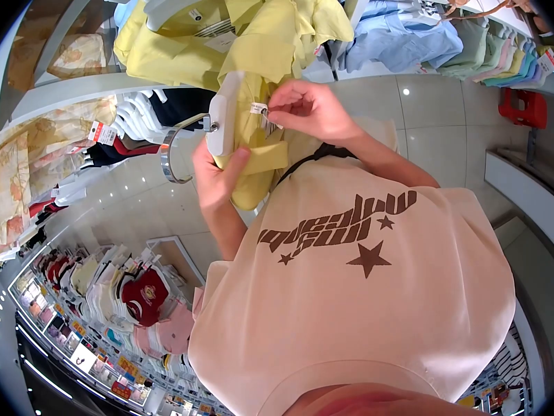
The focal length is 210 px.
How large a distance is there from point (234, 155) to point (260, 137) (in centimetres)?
10.6

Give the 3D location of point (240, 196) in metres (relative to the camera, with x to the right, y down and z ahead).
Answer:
(-0.060, -0.018, 0.347)

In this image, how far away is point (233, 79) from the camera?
210 mm

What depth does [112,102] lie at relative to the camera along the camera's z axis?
0.349m

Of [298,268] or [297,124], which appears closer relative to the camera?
[298,268]

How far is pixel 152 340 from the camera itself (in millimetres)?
1532

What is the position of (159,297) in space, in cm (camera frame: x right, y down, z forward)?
(-108.5, 81.5, 160.3)

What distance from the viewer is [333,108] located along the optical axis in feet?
0.873

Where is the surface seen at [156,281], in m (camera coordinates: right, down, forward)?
(-1.091, 0.660, 1.616)

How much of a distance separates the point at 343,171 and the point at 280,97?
0.511 ft

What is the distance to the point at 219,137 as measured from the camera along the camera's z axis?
219 mm

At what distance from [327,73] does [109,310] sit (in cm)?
250.6

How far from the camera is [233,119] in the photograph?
0.254 metres

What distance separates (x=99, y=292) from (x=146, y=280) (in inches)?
19.03

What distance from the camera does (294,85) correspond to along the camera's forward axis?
0.265 meters

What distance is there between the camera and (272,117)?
0.932 ft

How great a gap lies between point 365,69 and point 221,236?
4.446 feet

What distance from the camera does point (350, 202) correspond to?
281 mm

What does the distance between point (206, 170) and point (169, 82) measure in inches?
16.61
